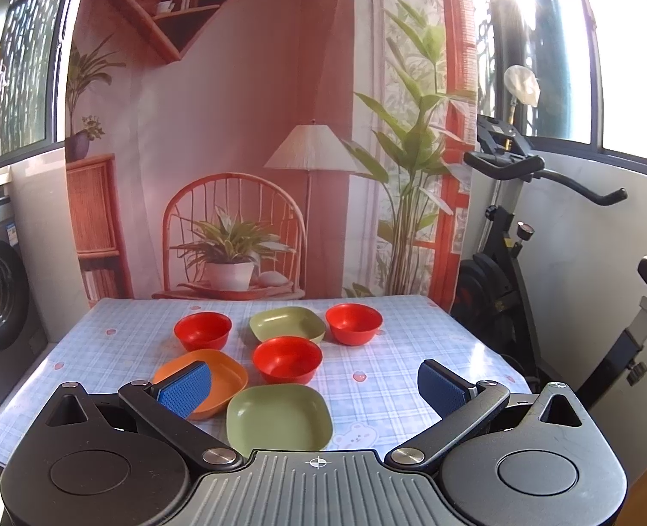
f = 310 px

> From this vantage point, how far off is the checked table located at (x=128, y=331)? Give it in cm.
64.4
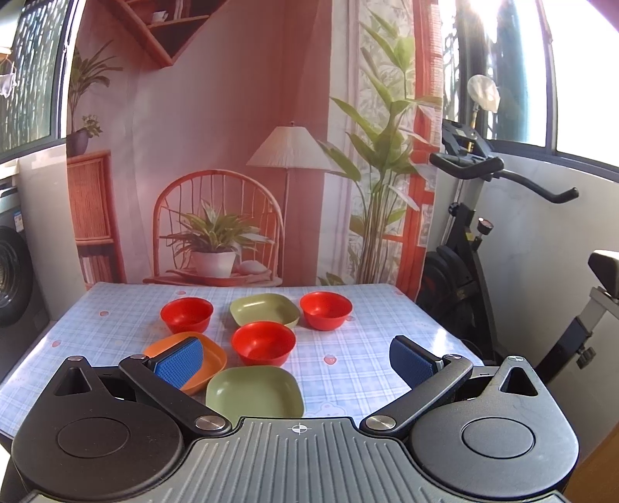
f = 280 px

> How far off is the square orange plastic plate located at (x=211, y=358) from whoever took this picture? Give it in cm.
51.1
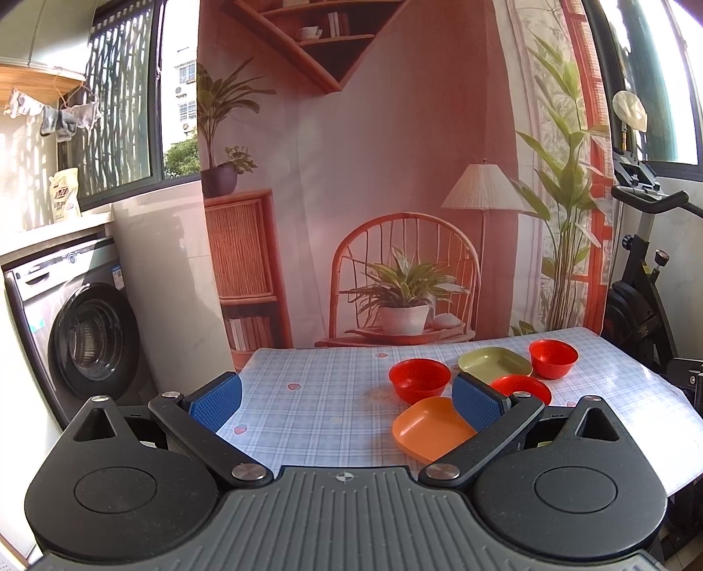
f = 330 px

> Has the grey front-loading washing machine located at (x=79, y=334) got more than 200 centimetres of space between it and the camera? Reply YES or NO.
NO
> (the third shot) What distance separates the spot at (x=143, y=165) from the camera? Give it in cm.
130.6
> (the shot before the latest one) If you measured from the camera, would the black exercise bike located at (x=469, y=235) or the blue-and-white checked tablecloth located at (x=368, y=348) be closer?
blue-and-white checked tablecloth
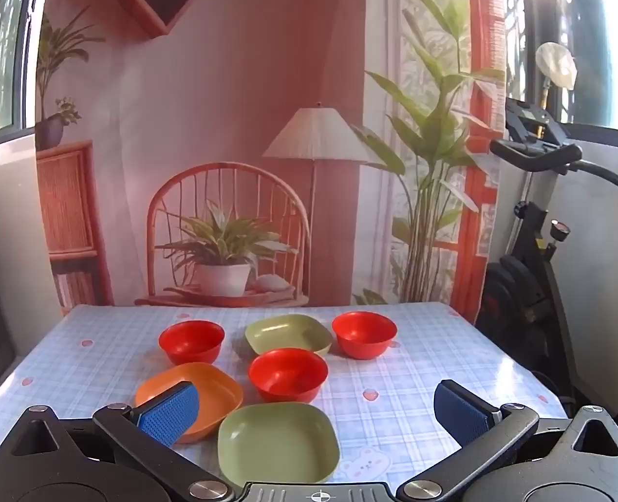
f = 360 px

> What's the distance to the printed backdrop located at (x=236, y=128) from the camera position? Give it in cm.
80.7
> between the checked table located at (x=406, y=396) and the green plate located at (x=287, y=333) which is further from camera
green plate
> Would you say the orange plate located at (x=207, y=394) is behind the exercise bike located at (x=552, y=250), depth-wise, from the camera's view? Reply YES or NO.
NO
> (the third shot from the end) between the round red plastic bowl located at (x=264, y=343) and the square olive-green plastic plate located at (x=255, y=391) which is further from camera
round red plastic bowl
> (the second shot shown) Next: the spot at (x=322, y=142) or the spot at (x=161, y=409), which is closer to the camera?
spot at (x=161, y=409)
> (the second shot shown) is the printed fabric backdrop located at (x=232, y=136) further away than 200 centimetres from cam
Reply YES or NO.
NO
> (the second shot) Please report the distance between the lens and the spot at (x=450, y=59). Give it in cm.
105.2
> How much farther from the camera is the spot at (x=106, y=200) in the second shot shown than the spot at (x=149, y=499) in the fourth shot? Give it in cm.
72.3
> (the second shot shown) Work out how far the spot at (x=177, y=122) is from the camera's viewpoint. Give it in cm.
71.1
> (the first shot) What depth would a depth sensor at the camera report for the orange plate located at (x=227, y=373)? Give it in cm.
51.8
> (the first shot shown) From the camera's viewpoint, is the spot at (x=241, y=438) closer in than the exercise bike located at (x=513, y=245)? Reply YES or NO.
YES
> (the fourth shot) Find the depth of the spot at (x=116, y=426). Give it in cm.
7.2
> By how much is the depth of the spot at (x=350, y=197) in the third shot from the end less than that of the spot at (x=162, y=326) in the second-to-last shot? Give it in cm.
55.7
